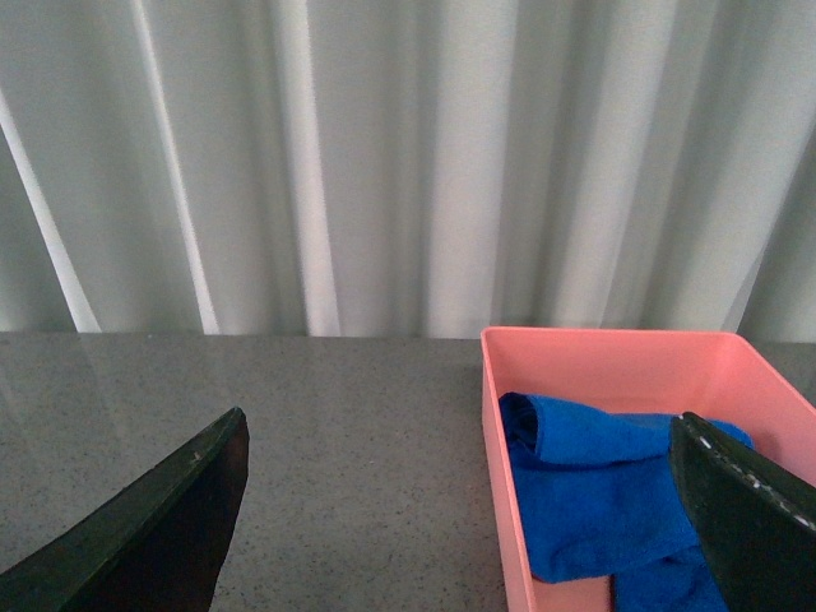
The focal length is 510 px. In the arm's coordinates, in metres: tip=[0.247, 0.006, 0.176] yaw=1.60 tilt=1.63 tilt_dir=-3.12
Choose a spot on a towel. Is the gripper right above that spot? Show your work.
Towel: pixel (593, 491)
Where the gripper would land: below the picture
Error right in the picture: about 0.135 m
Error up in the picture: about 0.219 m
Picture right, in the arm's axes = (cos(yaw), sin(yaw)) = (cos(1.60), sin(1.60)) = (-0.029, 1.000)
Picture up, in the arm's axes = (-sin(yaw), cos(yaw)) = (-1.000, -0.029)
Move = error right * picture right + error up * picture up = 0.135 * (-0.029, 1.000) + 0.219 * (-1.000, -0.029) = (-0.223, 0.129) m
New position = tip + move = (0.247, 0.006) + (-0.223, 0.129) = (0.024, 0.135) m
Distance to move = sqrt((-0.223)^2 + 0.129^2) = 0.258 m
Lined up (within 0.02 m)? 0.258 >= 0.02, so no
